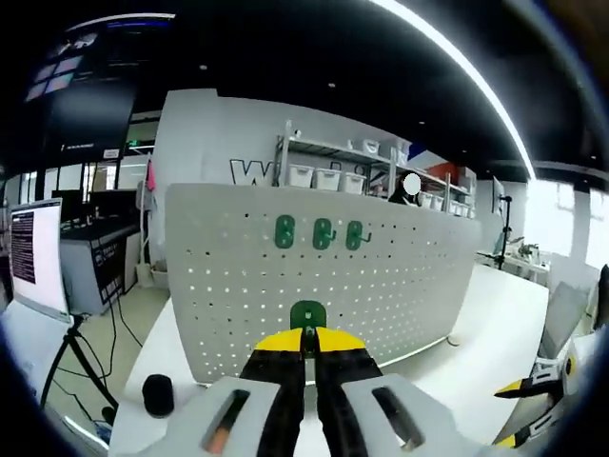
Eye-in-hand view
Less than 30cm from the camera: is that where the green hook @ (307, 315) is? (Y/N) Y
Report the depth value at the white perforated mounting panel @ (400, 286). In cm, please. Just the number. 34
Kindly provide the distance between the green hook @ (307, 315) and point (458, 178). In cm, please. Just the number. 514
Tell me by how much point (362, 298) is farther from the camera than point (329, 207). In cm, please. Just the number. 5
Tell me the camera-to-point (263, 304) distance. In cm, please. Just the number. 28
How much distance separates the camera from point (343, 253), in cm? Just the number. 30
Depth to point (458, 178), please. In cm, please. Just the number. 359
